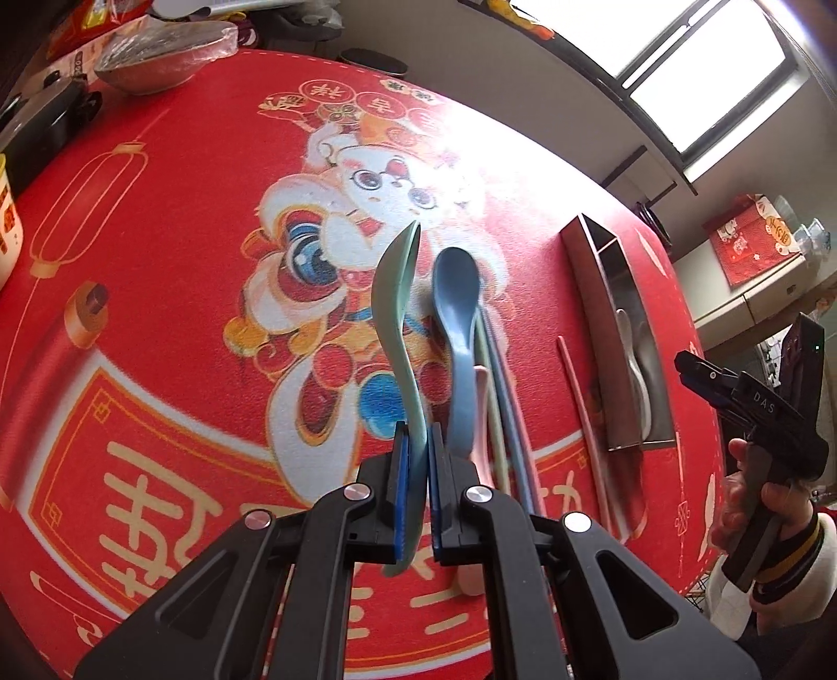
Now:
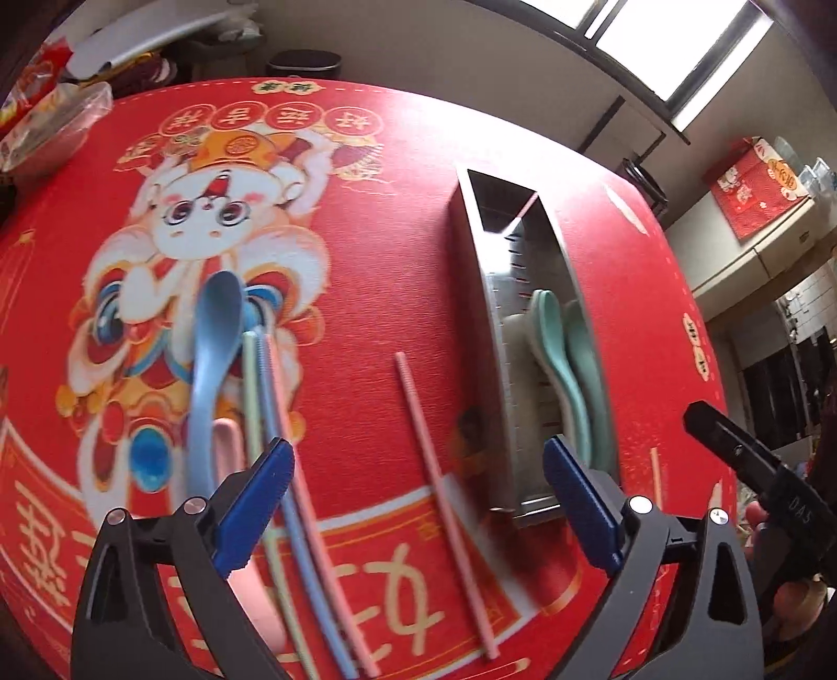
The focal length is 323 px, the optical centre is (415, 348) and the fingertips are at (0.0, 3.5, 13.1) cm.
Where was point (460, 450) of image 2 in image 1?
[592, 408]
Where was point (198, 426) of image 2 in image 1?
[465, 371]
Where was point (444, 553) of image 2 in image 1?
[590, 479]
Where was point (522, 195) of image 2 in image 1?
[607, 238]
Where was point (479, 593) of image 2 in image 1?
[605, 512]
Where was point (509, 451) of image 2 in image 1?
[633, 403]
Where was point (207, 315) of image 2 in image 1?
[450, 282]
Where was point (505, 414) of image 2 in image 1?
[630, 380]
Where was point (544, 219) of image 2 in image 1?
[622, 259]
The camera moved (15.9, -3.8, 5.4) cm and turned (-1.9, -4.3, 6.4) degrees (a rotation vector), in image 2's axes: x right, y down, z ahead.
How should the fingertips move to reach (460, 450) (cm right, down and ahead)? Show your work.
Match in image 1: (592, 408)
Lens distortion: too large to triangulate
Depth ≈ 19.7 cm
Right of the camera ≈ 2.9 cm
Down from the camera ≈ 6.5 cm
Offset = (right, down, depth) − fingertips = (2.9, 6.5, 19.7) − (0.0, 3.5, 13.1) = (2.9, 3.0, 6.6) cm
Between the fingers? no
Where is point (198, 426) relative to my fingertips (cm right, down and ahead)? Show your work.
Match in image 1: (465, 371)
Lens distortion: too large to triangulate
Depth ≈ 13.8 cm
Right of the camera ≈ -11.4 cm
Down from the camera ≈ 4.1 cm
Offset = (right, down, depth) − fingertips = (-11.4, 4.1, 13.8) − (0.0, 3.5, 13.1) = (-11.4, 0.6, 0.7) cm
Between the fingers? no
